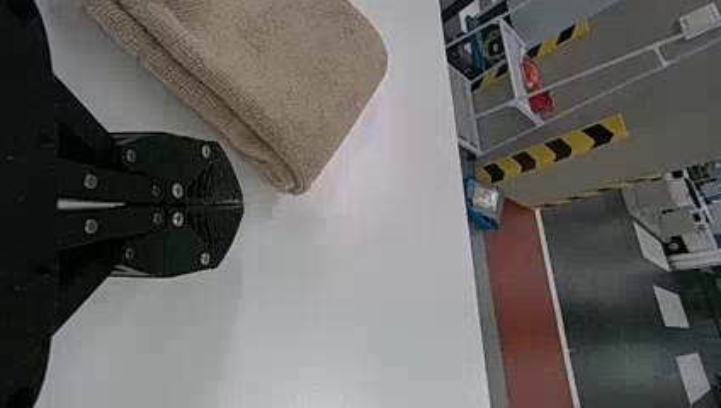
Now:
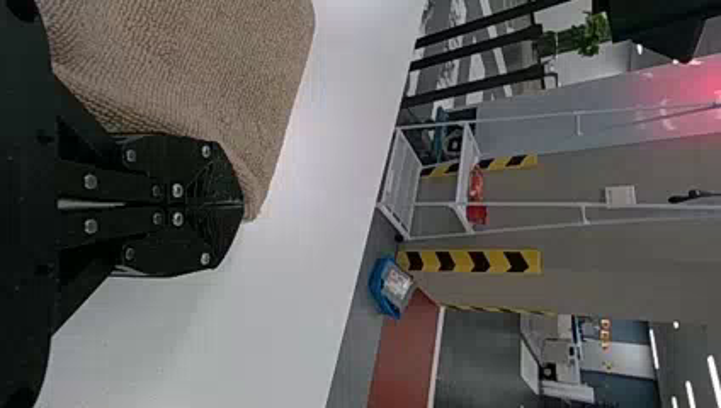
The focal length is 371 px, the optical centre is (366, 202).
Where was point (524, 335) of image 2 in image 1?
[635, 216]
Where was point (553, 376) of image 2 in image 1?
[682, 248]
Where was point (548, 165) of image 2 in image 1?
[603, 24]
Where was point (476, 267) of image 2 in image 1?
[558, 156]
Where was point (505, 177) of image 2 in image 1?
[560, 55]
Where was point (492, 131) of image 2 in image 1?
[531, 14]
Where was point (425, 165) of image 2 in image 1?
[473, 79]
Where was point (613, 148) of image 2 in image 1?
out of view
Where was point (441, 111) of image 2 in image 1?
[470, 19]
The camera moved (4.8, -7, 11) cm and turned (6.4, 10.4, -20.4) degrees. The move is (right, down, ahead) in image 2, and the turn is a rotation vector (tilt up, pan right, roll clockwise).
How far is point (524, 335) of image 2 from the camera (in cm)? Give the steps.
Same point in image 1: (635, 216)
Lens distortion: small
With the camera's turn undone = (635, 216) rotated by (-6.4, -10.4, 20.4) degrees = (523, 328)
Shift in y = 328 − 335 = -7 px, too small to triangulate
Estimated depth ≈ 595.3 cm
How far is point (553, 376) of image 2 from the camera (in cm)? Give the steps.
Same point in image 1: (682, 248)
Lens distortion: small
With the camera's turn undone = (682, 248) rotated by (-6.4, -10.4, 20.4) degrees = (552, 370)
Shift in y = 370 − 376 = -6 px, too small to triangulate
Estimated depth ≈ 760.6 cm
